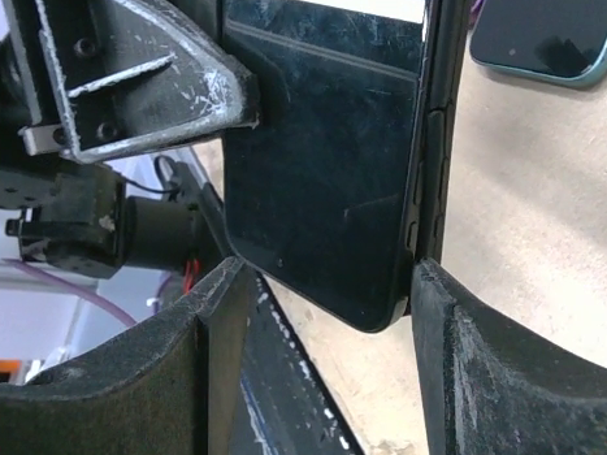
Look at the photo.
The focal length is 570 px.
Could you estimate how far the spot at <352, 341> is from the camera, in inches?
roughly 12.6 in
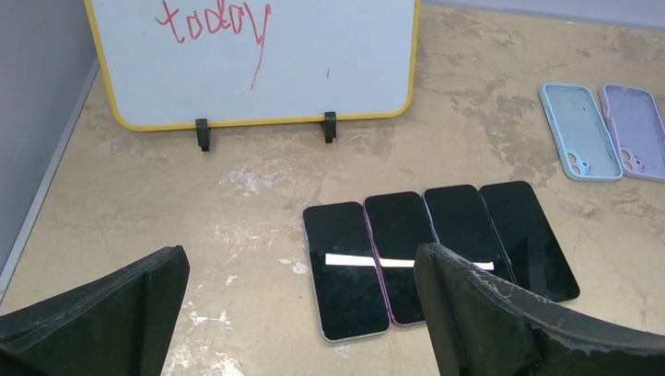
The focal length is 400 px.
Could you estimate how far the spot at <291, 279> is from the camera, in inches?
roughly 16.3 in
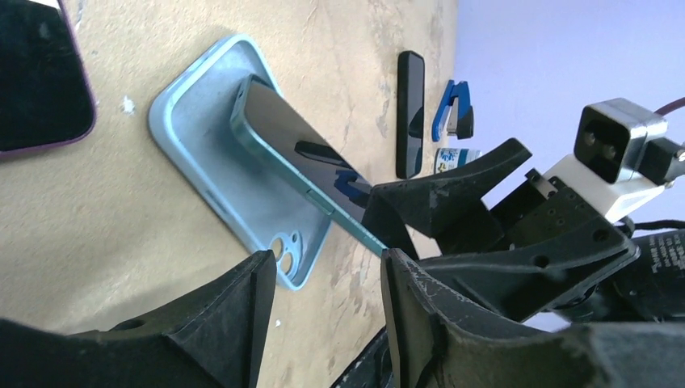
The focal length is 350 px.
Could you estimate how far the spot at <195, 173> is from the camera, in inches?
roughly 6.2 in
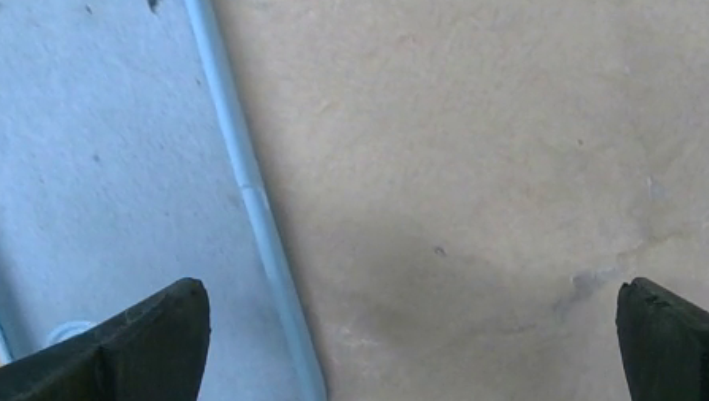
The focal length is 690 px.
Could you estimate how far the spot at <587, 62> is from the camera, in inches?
roughly 6.0 in
